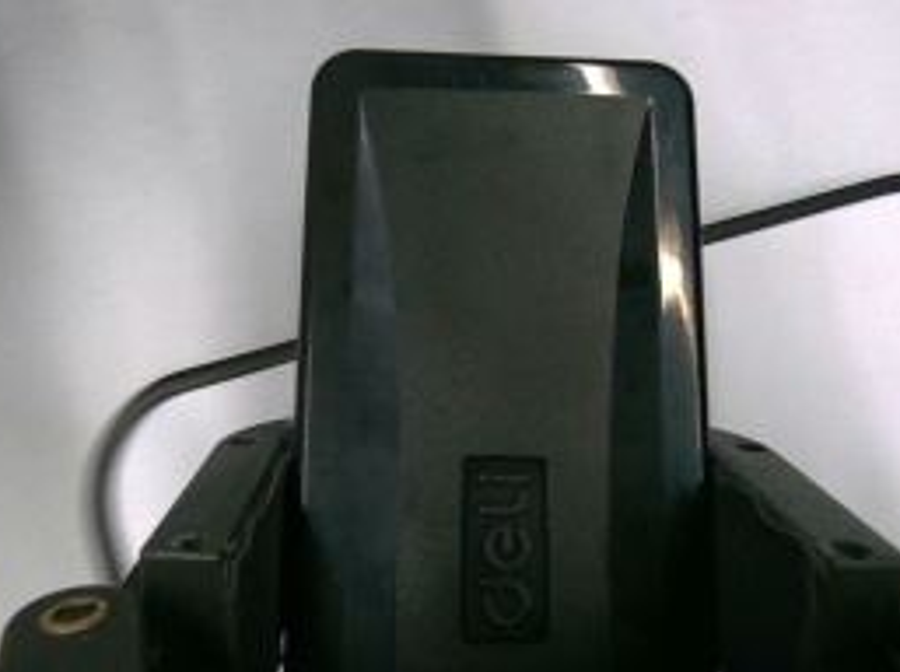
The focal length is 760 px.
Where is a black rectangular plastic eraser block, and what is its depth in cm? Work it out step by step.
Location: (499, 621)
Edges: (302, 446), (702, 446)
Apparent size = 702 - 302 = 400 px
True size ~ 4.2 cm
Distance from the camera = focal length * true size / apparent size = 760 * 4.2 / 400 = 8.0 cm
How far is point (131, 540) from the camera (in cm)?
11.3
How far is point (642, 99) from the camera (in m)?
0.09
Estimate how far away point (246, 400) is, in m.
0.12
